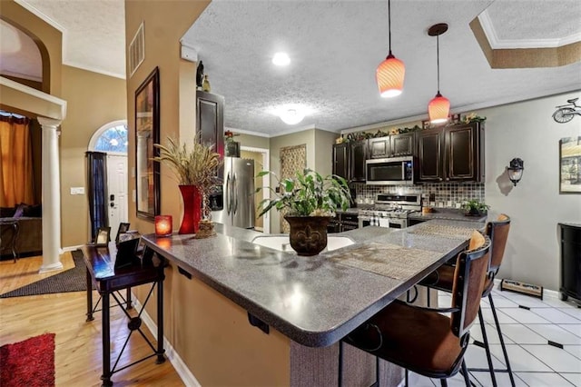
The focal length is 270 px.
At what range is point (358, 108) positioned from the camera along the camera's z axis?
4.06 meters

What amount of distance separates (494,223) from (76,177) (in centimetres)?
680

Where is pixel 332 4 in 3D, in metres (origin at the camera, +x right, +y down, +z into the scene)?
(0.28, -1.23, 1.73)

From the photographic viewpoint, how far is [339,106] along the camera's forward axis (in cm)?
397

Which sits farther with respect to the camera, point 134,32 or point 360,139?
point 360,139

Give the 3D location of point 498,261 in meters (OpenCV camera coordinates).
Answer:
(1.26, 0.41, 1.61)

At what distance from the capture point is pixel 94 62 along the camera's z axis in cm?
528

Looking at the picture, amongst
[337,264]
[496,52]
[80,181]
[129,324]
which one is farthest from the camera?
[80,181]

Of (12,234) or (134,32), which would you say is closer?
(134,32)

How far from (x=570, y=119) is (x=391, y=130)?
7.21 feet

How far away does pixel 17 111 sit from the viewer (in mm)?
3516

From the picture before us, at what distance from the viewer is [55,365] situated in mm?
1939

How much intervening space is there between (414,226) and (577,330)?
188 centimetres

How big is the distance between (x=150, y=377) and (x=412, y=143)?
428 centimetres

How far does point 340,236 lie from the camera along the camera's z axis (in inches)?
75.4

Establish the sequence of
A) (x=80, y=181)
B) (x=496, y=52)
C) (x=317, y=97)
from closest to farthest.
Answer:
(x=496, y=52) < (x=317, y=97) < (x=80, y=181)

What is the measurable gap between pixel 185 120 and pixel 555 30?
348cm

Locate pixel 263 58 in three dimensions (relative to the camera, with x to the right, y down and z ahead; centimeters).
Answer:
(-25, -125, 245)

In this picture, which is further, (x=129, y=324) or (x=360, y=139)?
(x=360, y=139)

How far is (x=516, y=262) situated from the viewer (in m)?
3.54

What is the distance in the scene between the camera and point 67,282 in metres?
3.58

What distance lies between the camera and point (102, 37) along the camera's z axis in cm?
445

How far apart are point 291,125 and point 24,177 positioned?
578 centimetres
